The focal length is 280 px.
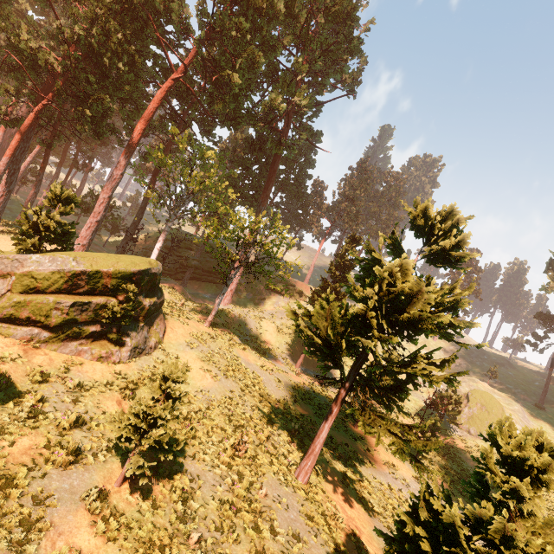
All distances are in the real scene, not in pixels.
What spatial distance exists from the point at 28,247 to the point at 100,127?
19.8 metres

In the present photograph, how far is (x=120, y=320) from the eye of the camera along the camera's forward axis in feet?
44.2

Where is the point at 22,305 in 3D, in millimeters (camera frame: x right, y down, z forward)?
(-10346, 1177, 11242)

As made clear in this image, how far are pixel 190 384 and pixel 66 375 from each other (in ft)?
17.9

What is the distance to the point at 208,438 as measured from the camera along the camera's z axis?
11.5m

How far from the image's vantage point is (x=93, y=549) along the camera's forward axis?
5871mm

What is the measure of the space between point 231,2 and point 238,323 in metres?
33.3

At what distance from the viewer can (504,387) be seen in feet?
166

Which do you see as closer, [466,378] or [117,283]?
[117,283]

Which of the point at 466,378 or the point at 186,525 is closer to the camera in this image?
the point at 186,525

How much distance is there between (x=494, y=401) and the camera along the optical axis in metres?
32.4

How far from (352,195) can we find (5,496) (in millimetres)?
59248

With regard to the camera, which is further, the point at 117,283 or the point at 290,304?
the point at 290,304

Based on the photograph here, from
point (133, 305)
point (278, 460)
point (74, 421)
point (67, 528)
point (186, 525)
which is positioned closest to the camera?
point (67, 528)

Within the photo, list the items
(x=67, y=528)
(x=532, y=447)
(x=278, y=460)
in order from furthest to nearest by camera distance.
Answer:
1. (x=278, y=460)
2. (x=67, y=528)
3. (x=532, y=447)

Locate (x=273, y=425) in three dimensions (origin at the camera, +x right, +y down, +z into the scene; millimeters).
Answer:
(-166, 8127, 15164)

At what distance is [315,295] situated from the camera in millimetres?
29766

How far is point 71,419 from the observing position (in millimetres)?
8703

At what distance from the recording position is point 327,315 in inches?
438

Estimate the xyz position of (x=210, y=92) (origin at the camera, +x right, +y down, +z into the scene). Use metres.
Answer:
(-7.62, -21.26, 31.86)

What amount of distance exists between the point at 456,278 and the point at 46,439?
76.2 metres

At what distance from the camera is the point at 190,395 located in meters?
13.7

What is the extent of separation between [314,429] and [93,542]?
13.4 meters
